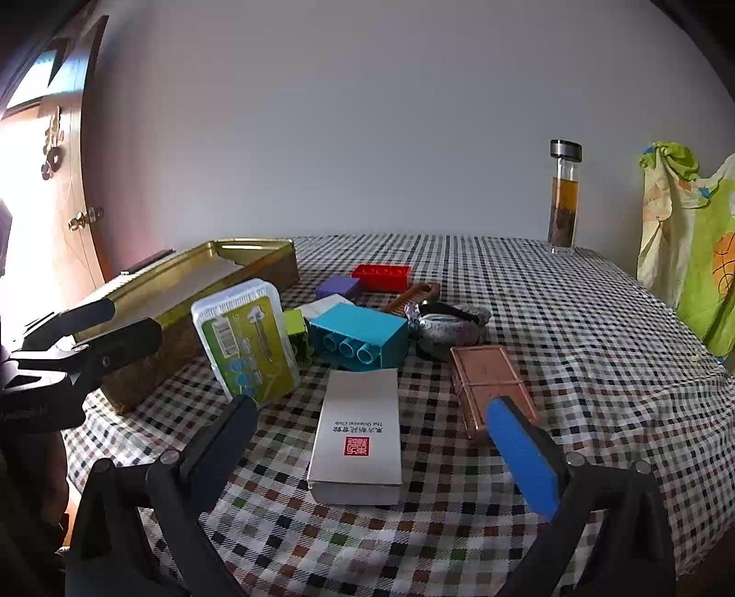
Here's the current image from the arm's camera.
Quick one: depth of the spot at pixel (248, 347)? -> 15.3 cm
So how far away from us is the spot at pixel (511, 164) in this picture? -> 43.5 cm
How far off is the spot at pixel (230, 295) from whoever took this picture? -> 14.1 cm
